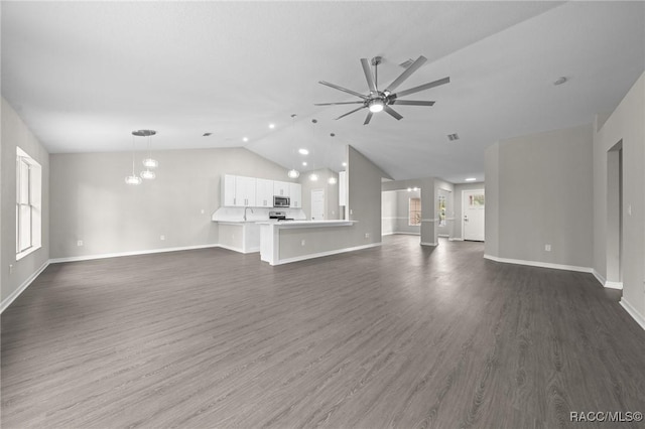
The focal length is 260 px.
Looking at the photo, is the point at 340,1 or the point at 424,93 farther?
the point at 424,93

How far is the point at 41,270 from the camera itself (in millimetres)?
4992

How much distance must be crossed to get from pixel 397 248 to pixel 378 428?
23.1 feet

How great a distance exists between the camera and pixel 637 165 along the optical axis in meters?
2.76

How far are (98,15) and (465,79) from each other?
4.24 m

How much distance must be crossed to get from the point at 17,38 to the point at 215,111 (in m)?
2.48

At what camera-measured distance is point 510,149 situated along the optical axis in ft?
18.8

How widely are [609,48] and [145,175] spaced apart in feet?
24.3

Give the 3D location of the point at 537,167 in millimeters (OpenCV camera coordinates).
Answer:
(4402, -959, 5379)

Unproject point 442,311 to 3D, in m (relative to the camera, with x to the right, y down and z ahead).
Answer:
(1.35, 1.09, 2.96)

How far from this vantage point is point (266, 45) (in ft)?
8.42

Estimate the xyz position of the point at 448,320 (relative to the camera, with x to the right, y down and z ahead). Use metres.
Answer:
(1.30, 1.10, 2.71)

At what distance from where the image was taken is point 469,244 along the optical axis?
9148 mm

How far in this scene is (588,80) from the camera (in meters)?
3.54

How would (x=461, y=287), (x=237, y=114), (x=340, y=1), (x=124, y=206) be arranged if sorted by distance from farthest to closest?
(x=124, y=206)
(x=237, y=114)
(x=461, y=287)
(x=340, y=1)

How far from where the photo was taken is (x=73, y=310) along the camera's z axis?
301 cm

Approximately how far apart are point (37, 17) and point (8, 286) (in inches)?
128

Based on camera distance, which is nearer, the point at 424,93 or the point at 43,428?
the point at 43,428

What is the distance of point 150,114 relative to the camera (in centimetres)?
401

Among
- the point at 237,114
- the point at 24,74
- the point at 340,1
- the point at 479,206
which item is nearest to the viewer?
the point at 340,1

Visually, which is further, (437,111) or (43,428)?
(437,111)

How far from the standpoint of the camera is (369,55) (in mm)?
3002

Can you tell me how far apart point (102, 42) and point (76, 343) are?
254 cm
